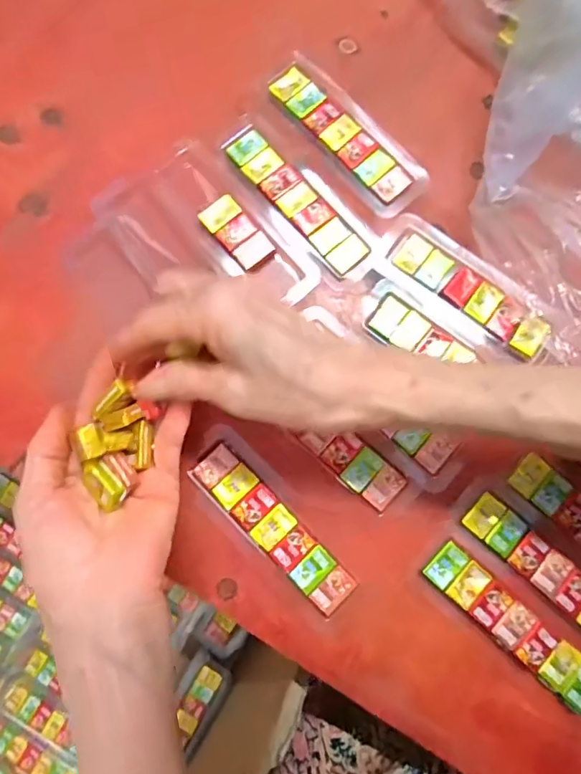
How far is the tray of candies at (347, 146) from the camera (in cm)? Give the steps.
Edge pixels: (278, 72), (411, 201)
True size ~ 12.9 cm
Apparent size = sqrt((411 - 278)**2 + (201 - 72)**2) = 185 px
Focal length ~ 480 px
Distance = focal length * true size / apparent size = 480 * 12.9 / 185 = 33.5 cm
